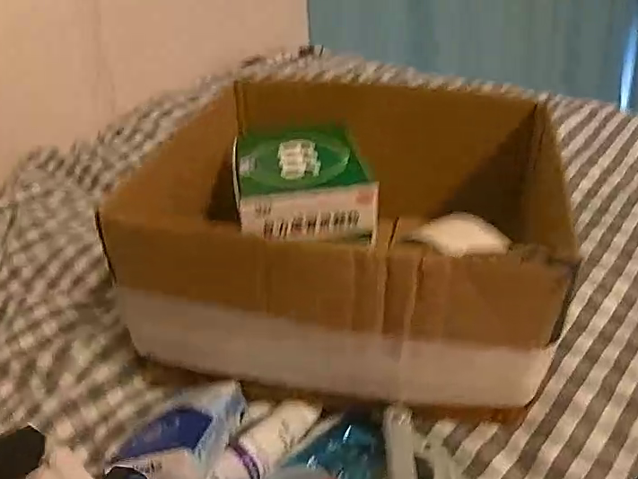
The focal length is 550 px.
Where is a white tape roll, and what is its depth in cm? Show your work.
Location: (453, 235)
Edges: (410, 235), (503, 235)
Size in pixels = 503 - 410 = 93 px
Actual size ≈ 4.7 cm
Depth = focal length * actual size / size in pixels = 550 * 4.7 / 93 = 27.8 cm
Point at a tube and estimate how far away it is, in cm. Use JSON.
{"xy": [247, 462], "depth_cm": 24.9}
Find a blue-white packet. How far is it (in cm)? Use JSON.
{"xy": [179, 430], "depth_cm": 22.9}
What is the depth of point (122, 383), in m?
0.297
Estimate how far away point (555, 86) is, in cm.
149.1
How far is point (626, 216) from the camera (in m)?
0.392
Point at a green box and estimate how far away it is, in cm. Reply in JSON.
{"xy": [305, 179], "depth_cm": 29.2}
